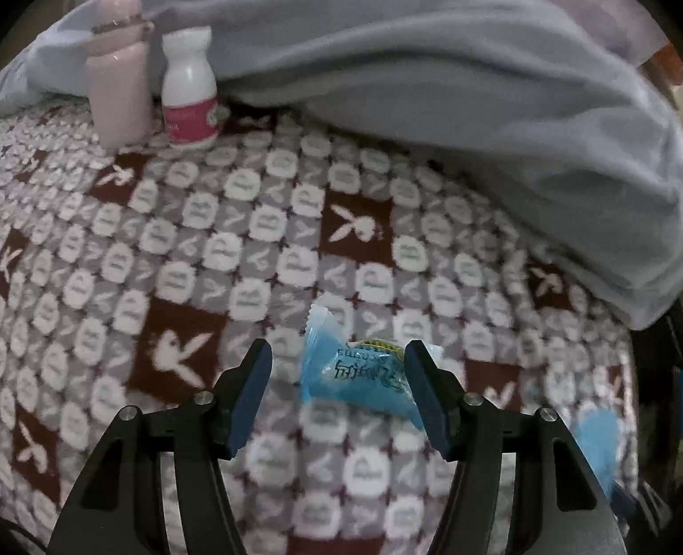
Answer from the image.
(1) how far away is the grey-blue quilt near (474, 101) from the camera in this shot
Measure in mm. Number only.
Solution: 129
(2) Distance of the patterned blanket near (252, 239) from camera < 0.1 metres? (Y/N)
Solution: N
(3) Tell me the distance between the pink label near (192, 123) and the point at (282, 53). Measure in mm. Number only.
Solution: 91
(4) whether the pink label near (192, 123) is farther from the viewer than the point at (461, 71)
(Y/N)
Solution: Y
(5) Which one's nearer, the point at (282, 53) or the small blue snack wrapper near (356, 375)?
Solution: small blue snack wrapper near (356, 375)
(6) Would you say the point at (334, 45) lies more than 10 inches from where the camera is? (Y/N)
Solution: N
